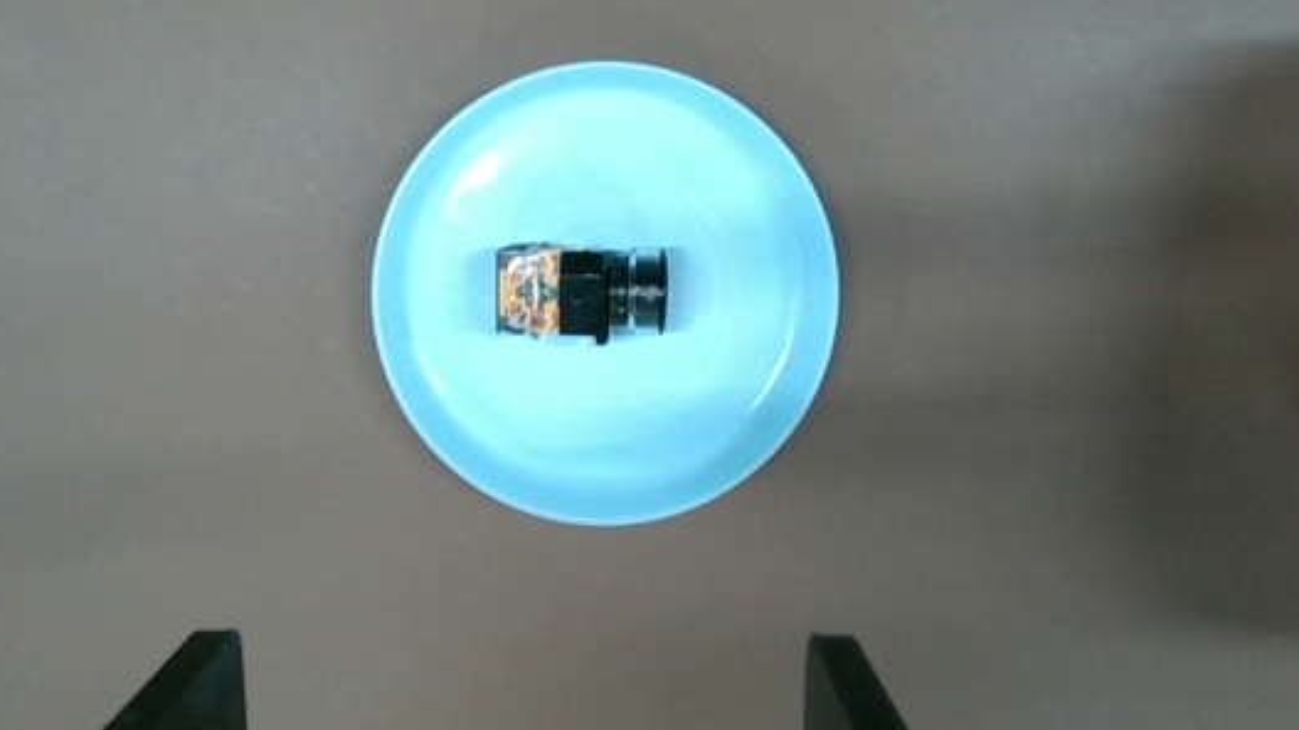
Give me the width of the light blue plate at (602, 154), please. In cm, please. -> 18.6
